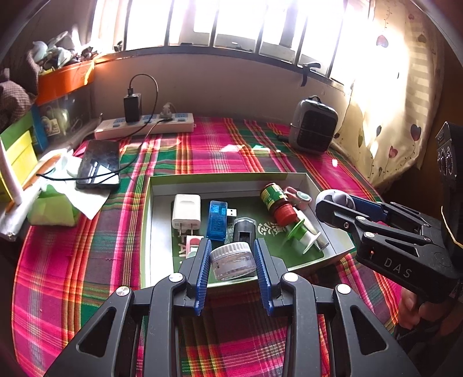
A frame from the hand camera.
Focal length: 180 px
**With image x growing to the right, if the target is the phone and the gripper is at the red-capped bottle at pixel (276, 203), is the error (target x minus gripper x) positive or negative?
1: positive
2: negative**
2

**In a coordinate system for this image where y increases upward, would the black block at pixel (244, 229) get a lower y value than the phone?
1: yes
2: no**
1

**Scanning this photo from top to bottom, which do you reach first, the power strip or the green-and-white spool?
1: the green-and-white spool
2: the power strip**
2

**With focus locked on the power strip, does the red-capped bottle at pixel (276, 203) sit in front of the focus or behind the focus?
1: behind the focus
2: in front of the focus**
2

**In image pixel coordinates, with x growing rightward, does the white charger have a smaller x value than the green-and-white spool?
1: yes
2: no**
1

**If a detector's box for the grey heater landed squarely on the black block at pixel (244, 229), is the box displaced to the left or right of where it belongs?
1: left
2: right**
1

